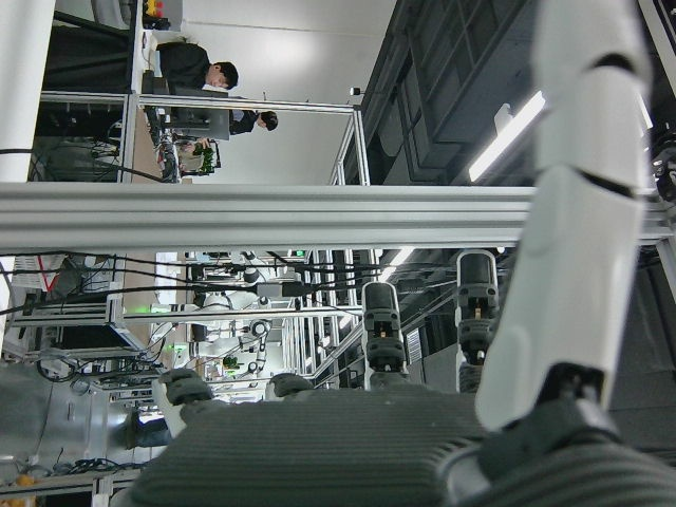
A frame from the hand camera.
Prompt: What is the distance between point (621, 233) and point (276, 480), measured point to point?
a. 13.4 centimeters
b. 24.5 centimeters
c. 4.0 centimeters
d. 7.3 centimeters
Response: d

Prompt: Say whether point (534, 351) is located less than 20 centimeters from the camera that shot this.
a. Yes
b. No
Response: a

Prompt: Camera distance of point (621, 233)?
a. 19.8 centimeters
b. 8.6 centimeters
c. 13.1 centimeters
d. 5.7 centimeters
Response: b

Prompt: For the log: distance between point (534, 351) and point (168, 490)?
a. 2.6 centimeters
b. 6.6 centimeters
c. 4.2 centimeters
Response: b

